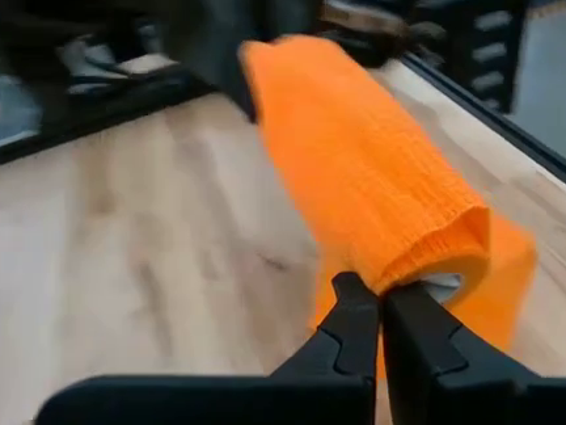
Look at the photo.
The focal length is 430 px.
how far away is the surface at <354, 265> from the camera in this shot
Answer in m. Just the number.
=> 0.098
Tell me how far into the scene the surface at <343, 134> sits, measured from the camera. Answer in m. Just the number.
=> 0.116
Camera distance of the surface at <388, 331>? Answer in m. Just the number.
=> 0.081
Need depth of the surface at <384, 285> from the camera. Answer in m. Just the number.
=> 0.088
